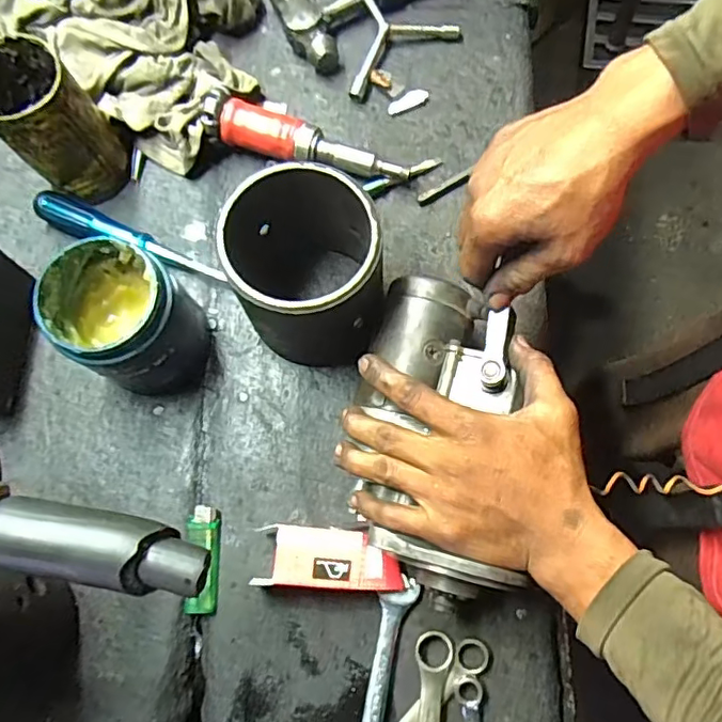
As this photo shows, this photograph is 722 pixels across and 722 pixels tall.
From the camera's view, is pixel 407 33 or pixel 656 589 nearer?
pixel 656 589

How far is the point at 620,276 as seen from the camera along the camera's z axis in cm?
140.2

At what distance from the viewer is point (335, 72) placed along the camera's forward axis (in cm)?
59.4

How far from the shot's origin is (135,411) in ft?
1.666

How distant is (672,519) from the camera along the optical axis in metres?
0.499

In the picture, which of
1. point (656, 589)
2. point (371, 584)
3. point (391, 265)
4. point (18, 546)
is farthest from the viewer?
point (391, 265)

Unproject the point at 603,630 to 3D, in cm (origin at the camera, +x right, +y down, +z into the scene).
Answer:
(13.3, 14.8, 31.5)

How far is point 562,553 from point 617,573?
0.106 feet

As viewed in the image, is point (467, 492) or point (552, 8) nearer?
point (467, 492)

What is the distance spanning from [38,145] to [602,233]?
1.393 feet

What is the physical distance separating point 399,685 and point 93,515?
296mm

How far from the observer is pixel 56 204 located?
54.5cm

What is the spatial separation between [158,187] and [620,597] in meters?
0.498

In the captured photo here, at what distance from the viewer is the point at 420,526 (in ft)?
1.184

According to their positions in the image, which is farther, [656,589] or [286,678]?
[286,678]

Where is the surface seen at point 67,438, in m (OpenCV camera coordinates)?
(-0.237, 0.064, 0.508)

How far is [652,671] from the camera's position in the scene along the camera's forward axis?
0.296 meters

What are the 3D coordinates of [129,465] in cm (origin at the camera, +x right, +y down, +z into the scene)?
(-18.4, 8.5, 49.6)

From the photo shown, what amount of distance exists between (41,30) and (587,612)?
2.092ft

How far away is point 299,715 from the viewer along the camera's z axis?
0.439 meters

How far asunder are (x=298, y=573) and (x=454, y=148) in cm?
39.0

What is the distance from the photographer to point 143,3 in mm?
561

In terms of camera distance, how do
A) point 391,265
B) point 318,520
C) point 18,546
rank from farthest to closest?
point 391,265
point 318,520
point 18,546
